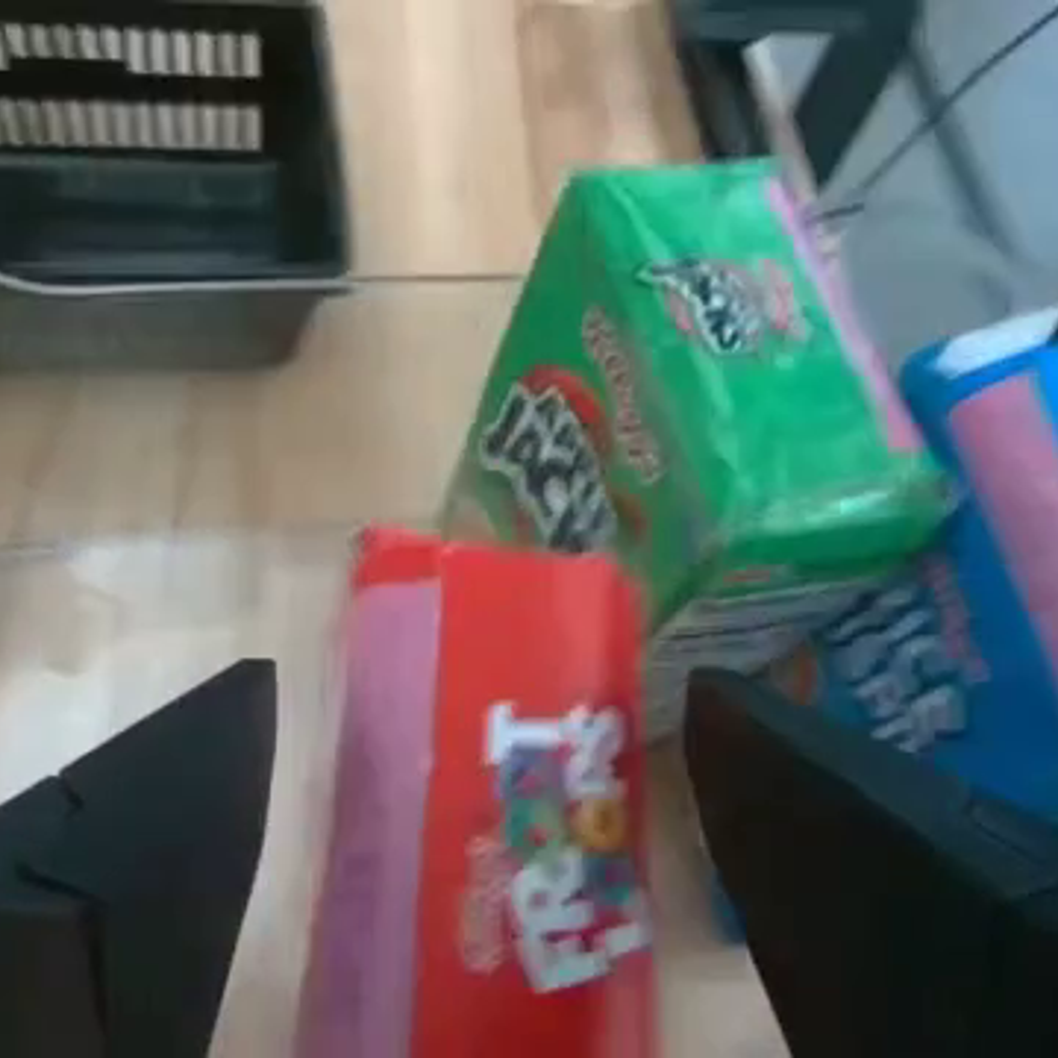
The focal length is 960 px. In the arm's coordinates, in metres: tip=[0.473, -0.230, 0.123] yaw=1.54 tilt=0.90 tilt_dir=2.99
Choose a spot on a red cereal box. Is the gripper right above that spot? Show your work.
Red cereal box: at (486, 915)
Where the gripper would land: (503, 697)
Gap right in the picture ≈ -0.003 m
Gap up in the picture ≈ -0.024 m
Picture right, in the arm's axes = (cos(yaw), sin(yaw)) = (cos(1.54), sin(1.54)) = (0.031, 1.000)
Picture up, in the arm's axes = (-sin(yaw), cos(yaw)) = (-1.000, 0.031)
Move = gap right × picture right + gap up × picture up = -0.003 × (0.031, 1.000) + (-0.024) × (-1.000, 0.031) = (0.024, -0.004) m
Goal = tip + move = (0.473, -0.230) + (0.024, -0.004) = (0.497, -0.234) m
Length of the move = √(0.024² + (-0.004)²) = 0.024 m
Lined up (within 0.02 m)? 0.024 ≥ 0.02, so no
